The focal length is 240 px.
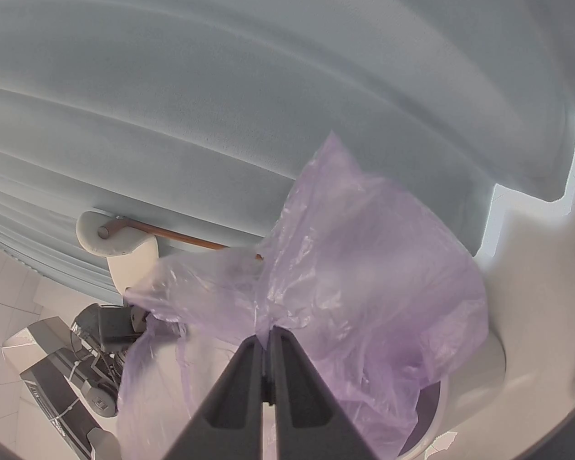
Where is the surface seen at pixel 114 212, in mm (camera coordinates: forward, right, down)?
(474, -408, -38)

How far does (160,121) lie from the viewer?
20.3 cm

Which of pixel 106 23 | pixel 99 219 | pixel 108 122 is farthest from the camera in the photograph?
pixel 99 219

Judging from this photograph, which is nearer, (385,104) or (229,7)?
(229,7)

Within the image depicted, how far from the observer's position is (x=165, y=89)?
197 mm

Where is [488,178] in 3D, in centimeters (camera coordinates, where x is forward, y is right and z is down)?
(32.5, 34.3, -8.1)

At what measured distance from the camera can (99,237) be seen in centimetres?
39.6

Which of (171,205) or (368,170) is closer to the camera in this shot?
(368,170)

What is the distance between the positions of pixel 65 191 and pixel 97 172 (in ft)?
0.695

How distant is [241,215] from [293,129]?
217 millimetres

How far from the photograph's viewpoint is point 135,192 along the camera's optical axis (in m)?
0.360

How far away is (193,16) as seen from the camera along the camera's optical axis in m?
0.178

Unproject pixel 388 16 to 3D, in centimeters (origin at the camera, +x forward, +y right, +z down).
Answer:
(13.0, 7.9, -15.8)

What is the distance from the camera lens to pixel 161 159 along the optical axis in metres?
0.350

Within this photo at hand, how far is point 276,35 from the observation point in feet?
0.645

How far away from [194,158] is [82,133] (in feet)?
0.687

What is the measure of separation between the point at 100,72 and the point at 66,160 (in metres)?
0.238

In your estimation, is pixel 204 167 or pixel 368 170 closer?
pixel 368 170

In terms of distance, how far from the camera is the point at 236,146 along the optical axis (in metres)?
0.229

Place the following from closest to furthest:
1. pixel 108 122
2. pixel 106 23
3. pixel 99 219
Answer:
pixel 106 23
pixel 108 122
pixel 99 219

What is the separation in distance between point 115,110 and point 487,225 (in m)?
0.585

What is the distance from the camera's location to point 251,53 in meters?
0.207

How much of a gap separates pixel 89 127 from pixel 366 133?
0.432 m
